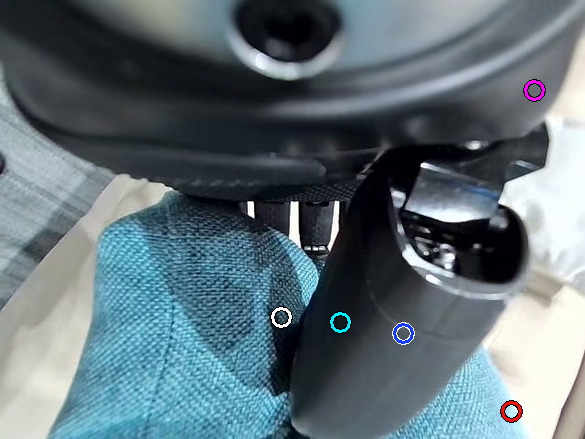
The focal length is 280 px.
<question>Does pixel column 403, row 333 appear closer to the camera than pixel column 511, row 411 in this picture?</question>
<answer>Yep.</answer>
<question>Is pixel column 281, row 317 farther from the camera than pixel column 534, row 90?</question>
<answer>Yep.</answer>
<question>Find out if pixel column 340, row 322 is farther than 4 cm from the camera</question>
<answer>Yep.</answer>
